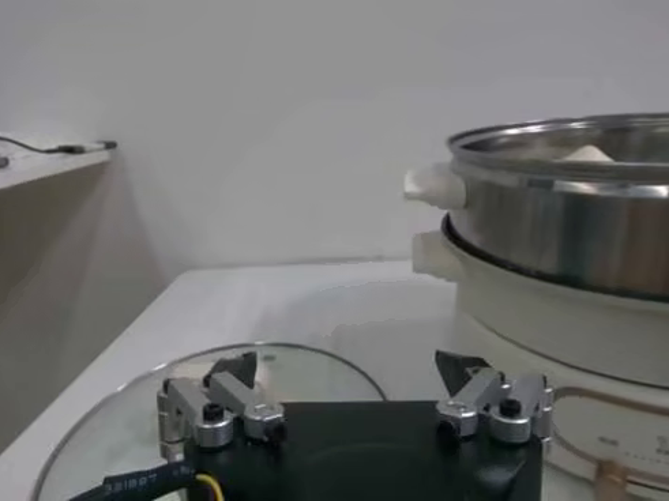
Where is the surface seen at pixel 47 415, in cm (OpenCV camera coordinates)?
(-27.7, 15.9, 41.9)

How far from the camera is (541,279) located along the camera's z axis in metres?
0.276

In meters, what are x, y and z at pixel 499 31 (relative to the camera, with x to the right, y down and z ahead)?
(0.225, -0.298, 0.615)

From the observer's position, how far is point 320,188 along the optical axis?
28.05 inches

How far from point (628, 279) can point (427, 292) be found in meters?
0.376

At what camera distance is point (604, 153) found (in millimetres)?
442

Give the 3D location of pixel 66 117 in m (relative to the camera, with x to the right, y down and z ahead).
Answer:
(-0.429, -0.212, 0.702)

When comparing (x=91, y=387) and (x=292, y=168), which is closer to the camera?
(x=91, y=387)

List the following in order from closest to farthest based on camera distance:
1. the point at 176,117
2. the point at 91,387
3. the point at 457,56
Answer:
the point at 91,387 < the point at 457,56 < the point at 176,117

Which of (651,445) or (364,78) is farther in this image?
(364,78)

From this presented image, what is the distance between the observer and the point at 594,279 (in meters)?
0.255

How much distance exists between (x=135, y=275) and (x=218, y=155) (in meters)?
0.268

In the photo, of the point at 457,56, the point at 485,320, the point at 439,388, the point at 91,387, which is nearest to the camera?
the point at 485,320

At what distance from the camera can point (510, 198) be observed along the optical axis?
0.285 m

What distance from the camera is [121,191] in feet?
2.407

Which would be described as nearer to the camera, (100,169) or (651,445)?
(651,445)

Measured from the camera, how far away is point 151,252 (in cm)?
76.6

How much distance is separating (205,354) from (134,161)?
1.262 feet

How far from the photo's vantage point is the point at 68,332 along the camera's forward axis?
0.828 m

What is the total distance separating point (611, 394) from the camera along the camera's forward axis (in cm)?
27.3

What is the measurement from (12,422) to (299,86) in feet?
2.972

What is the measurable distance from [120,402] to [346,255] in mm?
416

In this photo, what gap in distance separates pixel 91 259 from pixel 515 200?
73.4 cm
